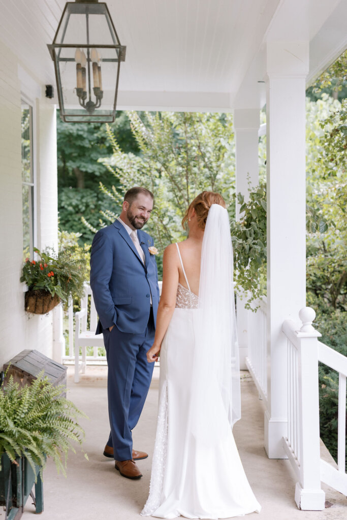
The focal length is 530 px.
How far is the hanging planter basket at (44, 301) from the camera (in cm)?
493.0
